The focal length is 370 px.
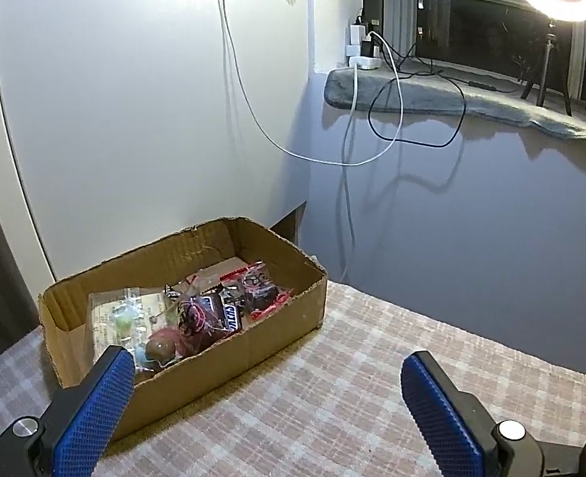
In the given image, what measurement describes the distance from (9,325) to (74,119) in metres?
0.34

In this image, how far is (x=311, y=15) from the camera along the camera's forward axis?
681 mm

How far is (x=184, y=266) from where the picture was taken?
427 mm

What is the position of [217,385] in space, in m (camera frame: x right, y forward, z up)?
(-0.066, 0.301, -0.130)

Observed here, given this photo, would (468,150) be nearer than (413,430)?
No

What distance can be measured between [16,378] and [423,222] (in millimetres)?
776

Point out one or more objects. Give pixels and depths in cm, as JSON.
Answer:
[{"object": "checked-cloth worktop", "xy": [323, 473], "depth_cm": 23.9}, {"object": "round brown sweet", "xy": [160, 350], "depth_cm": 27.6}, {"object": "open brown cardboard box", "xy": [287, 318], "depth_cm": 32.3}]

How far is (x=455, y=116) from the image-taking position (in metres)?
0.64

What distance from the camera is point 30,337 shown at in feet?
1.09

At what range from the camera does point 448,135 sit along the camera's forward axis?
0.66 m

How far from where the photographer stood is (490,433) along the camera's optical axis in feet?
0.23

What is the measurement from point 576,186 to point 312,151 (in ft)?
1.93

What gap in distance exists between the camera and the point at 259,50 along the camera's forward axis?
0.59 m

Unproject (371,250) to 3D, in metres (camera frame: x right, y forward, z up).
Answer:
(0.190, 0.877, -0.029)

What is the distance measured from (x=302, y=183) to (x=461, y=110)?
0.41 meters

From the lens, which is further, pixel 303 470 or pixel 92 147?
pixel 92 147

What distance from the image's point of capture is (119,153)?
41.6cm

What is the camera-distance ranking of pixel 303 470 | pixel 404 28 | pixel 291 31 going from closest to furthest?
pixel 303 470 < pixel 291 31 < pixel 404 28
